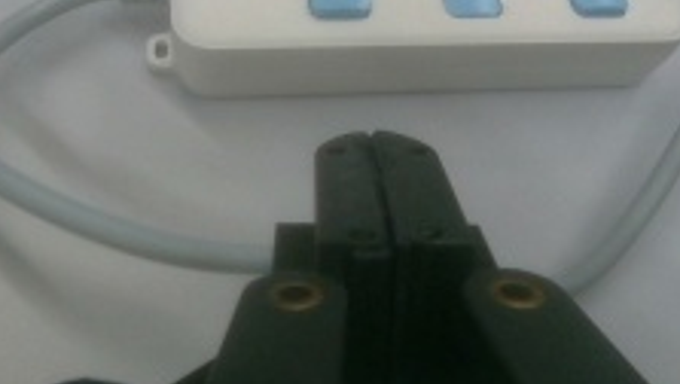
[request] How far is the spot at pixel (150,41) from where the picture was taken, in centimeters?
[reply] Approx. 21.0 centimeters.
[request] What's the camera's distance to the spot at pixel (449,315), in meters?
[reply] Approx. 0.079 meters.
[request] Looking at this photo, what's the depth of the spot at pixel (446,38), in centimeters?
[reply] Approx. 19.8 centimeters.
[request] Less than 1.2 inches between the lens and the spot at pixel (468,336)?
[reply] No.
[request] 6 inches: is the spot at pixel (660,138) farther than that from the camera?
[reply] Yes.
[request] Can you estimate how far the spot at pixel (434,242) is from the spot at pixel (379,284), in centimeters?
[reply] Approx. 0.8 centimeters.
